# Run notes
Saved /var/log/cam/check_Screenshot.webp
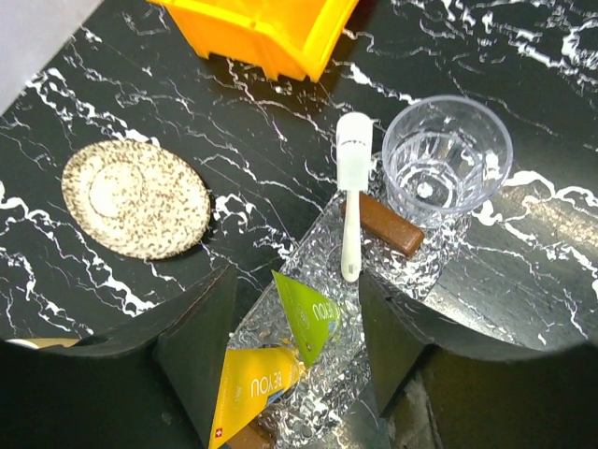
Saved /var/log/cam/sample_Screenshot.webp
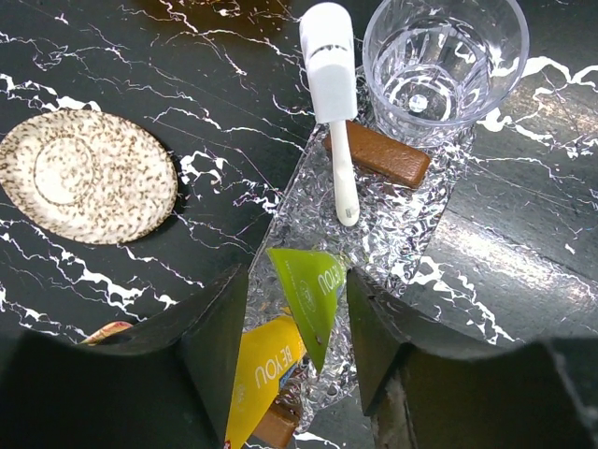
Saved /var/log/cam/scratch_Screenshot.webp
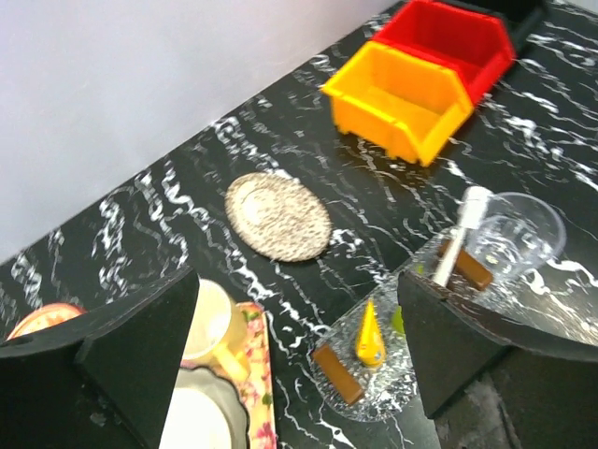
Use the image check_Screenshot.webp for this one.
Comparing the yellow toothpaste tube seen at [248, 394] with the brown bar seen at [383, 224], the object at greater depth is the brown bar.
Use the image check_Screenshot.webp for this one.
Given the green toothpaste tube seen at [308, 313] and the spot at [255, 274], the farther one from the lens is the spot at [255, 274].
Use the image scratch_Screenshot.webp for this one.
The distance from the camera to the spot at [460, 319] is 9.0 cm.
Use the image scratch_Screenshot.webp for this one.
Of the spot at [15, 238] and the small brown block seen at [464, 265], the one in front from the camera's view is the small brown block seen at [464, 265].
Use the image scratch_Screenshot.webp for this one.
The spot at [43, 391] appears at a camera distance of 6.0 cm.
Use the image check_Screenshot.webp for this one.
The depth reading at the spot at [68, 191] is 38.3 cm.
